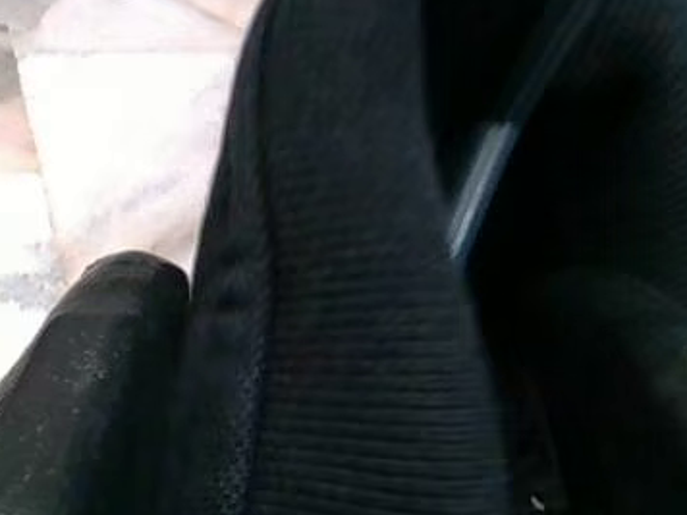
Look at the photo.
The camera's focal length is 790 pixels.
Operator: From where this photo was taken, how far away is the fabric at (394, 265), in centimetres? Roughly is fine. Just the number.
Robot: 7
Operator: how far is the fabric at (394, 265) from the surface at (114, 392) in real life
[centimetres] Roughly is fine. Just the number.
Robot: 3
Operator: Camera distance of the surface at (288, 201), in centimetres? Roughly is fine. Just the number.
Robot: 8
